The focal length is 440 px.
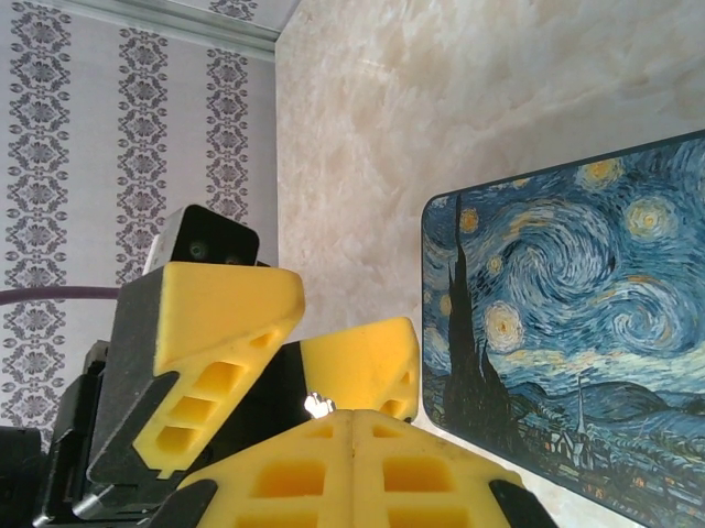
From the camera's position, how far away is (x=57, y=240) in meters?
0.619

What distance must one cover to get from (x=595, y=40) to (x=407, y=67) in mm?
187

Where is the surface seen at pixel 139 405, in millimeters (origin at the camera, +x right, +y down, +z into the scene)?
(-51, 33, 102)

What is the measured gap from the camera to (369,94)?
0.453 m

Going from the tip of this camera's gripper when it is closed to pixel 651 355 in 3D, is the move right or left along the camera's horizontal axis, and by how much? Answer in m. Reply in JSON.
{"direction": "right", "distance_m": 0.098}

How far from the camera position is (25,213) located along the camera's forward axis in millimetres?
603

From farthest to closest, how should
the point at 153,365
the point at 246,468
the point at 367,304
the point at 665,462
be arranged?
the point at 367,304 → the point at 665,462 → the point at 153,365 → the point at 246,468

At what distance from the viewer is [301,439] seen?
0.077 m

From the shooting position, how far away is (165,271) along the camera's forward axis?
0.379 feet

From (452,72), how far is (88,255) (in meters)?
0.571

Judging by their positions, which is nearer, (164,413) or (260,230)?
(164,413)

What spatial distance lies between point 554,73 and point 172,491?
0.937 feet

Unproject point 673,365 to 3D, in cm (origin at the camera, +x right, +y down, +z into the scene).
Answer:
(10.2, 3.1, 13.6)

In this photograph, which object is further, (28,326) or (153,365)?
(28,326)

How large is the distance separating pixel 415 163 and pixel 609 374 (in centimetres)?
26.6

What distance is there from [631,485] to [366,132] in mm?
391

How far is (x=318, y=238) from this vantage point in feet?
1.863

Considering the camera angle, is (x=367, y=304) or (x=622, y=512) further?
(x=367, y=304)

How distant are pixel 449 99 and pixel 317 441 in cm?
32.4

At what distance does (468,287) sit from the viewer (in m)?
0.217

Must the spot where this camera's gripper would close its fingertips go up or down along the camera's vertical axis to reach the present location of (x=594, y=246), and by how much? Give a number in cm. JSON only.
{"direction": "up", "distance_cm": 4.3}

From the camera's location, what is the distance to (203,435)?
0.118 metres

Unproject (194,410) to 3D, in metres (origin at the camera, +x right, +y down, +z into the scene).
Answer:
(-0.042, 0.038, 0.115)

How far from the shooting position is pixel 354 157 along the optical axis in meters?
0.482

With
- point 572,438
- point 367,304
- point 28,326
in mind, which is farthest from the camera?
point 28,326

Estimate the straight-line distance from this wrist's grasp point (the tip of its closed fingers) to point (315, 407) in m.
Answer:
0.076

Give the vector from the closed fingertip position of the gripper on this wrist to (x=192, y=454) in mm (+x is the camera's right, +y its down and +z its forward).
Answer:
(-46, 17, 27)
